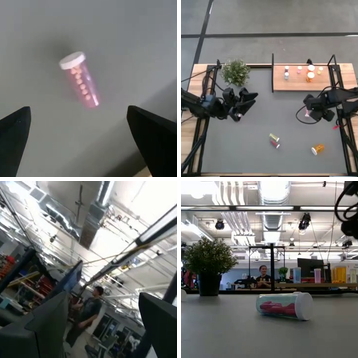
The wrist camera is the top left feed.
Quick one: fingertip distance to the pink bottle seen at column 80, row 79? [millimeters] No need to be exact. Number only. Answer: 73
